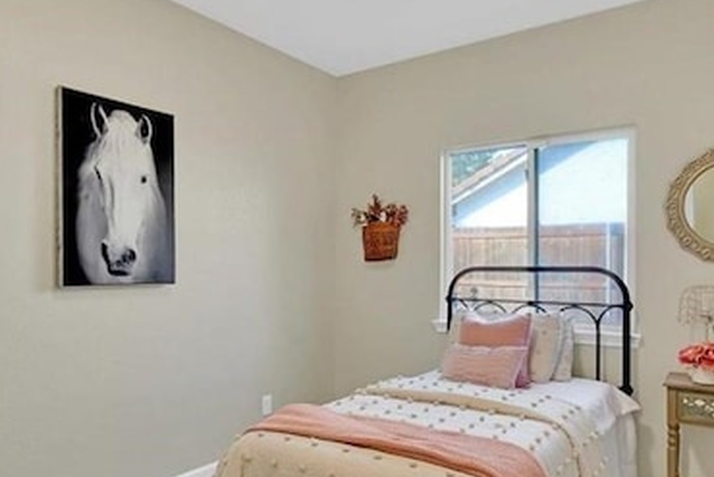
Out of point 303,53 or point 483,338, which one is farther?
point 303,53

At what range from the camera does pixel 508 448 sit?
1.93 metres

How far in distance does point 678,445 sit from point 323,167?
2858 millimetres

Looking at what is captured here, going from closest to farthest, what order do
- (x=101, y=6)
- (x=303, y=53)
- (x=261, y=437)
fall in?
(x=261, y=437) → (x=101, y=6) → (x=303, y=53)

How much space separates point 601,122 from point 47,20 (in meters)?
2.95

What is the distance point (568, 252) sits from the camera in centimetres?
353

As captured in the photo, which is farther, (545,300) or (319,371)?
(319,371)

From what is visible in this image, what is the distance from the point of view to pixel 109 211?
2.85 meters

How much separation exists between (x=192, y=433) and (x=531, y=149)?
8.82ft

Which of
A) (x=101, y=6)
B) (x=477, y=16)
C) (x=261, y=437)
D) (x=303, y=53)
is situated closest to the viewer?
(x=261, y=437)

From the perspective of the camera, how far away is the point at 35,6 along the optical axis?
2627mm

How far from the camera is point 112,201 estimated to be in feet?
9.42

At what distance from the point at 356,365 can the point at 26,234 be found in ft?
8.20

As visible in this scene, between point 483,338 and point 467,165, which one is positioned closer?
point 483,338

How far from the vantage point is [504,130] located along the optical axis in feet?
12.3

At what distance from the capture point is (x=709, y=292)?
300cm

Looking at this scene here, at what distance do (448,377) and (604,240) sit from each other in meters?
1.25

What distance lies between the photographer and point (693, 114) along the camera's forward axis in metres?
3.13

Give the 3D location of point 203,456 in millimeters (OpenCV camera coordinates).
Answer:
(-916, 1301, 3364)

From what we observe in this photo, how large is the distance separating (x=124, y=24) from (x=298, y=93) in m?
1.43

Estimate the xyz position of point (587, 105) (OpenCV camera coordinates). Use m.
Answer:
(1.34, -0.77, 3.45)

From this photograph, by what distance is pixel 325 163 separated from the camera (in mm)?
4425

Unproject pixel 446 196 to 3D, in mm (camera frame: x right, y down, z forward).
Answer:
(612, -286, 4026)
